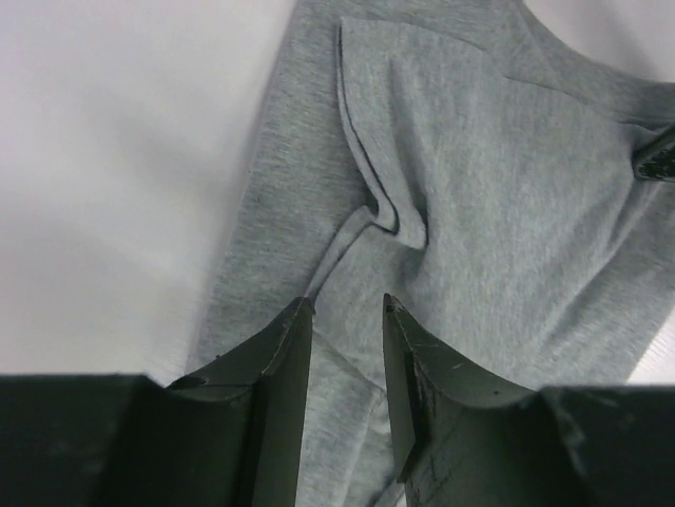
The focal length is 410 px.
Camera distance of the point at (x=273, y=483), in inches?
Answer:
3.0 inches
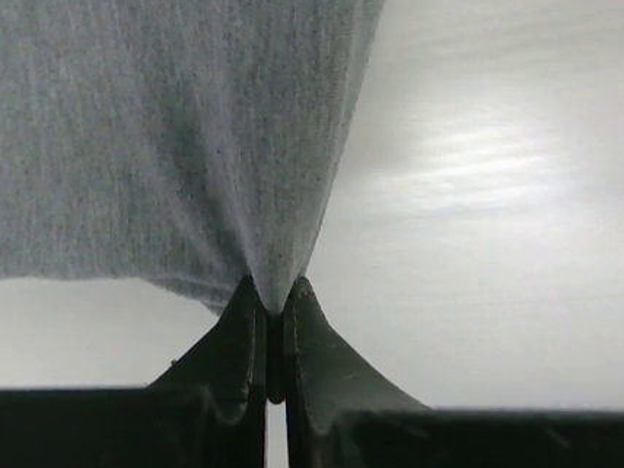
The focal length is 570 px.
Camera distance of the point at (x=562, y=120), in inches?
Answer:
6.2 inches
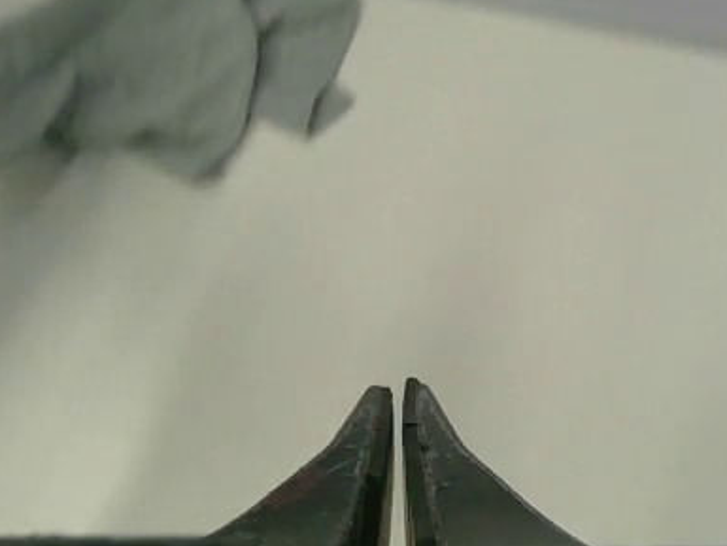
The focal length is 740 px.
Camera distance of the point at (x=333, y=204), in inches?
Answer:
23.3 inches
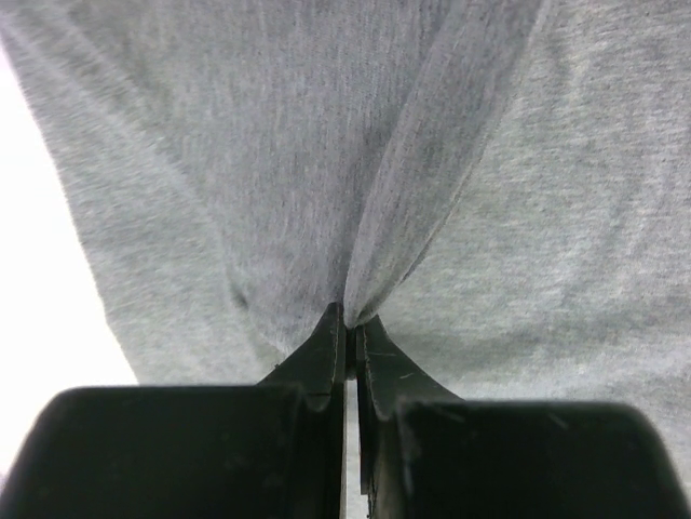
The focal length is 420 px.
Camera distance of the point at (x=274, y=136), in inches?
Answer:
6.7 inches
